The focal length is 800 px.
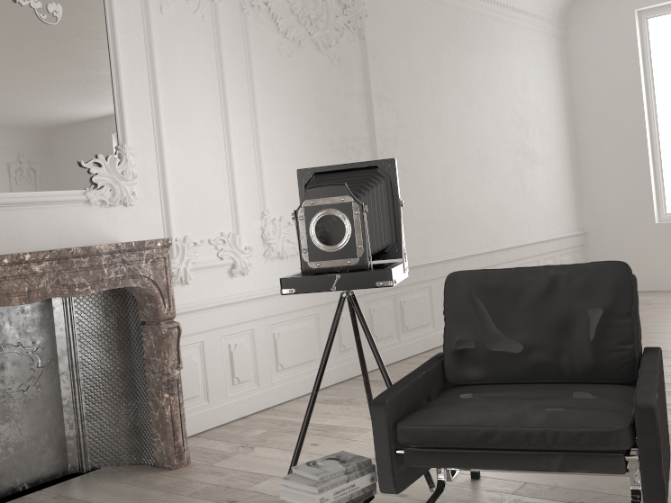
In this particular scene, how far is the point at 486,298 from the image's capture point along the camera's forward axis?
350cm

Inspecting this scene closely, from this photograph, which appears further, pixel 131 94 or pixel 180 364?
pixel 131 94

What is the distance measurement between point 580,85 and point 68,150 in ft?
24.8

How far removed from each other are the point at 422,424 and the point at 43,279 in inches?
77.2

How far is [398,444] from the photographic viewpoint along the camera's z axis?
116 inches

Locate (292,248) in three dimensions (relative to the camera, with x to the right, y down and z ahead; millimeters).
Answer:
(-314, -21, 5772)

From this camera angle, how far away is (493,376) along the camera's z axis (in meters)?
3.40

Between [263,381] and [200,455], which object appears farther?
[263,381]

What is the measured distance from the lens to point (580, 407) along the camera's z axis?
110 inches

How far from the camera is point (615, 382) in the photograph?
321 cm

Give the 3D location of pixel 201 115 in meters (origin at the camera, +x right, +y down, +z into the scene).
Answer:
(-0.88, -0.89, 5.19)

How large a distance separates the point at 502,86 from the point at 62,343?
19.3 feet

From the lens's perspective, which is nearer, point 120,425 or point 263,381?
point 120,425

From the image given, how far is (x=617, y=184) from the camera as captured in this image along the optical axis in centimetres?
999

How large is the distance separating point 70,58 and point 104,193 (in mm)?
785

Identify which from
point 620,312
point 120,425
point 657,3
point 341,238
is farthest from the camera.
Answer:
point 657,3

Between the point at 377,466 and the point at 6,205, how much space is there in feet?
7.91

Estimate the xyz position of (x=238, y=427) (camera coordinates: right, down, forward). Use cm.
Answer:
(-62, 111, 507)

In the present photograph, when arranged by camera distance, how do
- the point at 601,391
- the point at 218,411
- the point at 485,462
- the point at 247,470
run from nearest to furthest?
1. the point at 485,462
2. the point at 601,391
3. the point at 247,470
4. the point at 218,411

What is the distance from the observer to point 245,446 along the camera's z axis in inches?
182

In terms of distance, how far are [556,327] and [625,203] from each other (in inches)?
283

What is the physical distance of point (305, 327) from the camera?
586 cm

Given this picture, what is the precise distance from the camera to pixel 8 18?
415 cm
